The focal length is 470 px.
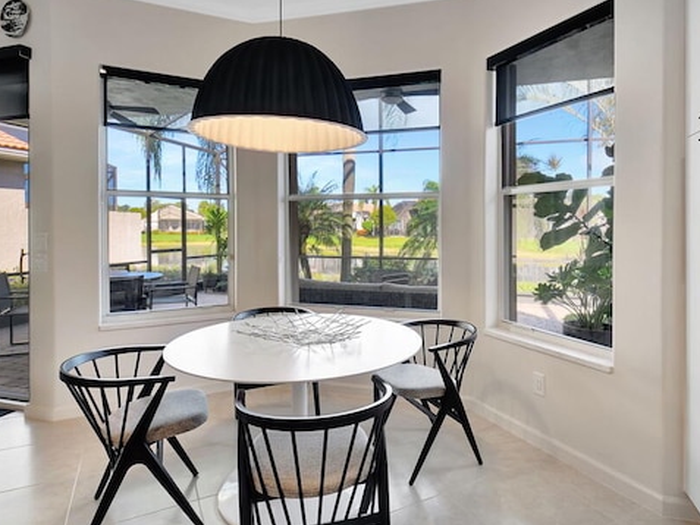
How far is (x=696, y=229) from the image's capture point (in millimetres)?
1858

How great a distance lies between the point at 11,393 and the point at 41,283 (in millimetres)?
1009

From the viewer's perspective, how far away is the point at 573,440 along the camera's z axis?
249 centimetres

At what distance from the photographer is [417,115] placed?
3.55m

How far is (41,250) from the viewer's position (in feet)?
11.1

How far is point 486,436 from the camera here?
2.89 meters

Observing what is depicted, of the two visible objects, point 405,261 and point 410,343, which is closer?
point 410,343

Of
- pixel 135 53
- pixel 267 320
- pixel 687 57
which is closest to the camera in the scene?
pixel 687 57

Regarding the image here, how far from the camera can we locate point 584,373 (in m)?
2.40

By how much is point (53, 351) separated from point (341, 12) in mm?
3210

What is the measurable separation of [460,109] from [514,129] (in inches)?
17.8

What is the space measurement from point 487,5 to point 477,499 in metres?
2.98

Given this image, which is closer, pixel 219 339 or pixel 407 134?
pixel 219 339

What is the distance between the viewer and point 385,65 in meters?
3.52

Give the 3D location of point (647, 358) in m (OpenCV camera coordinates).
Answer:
(1.38, 0.45, 2.09)

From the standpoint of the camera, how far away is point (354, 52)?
3.60m

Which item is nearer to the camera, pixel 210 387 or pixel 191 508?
pixel 191 508

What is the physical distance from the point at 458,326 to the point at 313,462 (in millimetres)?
1452

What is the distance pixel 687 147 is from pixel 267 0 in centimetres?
303

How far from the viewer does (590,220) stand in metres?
2.52

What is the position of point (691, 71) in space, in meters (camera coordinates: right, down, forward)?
(1.45, -0.81, 1.89)

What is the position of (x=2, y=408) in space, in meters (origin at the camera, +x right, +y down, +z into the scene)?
(-2.51, 1.06, 3.59)

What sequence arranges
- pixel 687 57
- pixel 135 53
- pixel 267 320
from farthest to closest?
pixel 135 53 > pixel 267 320 > pixel 687 57
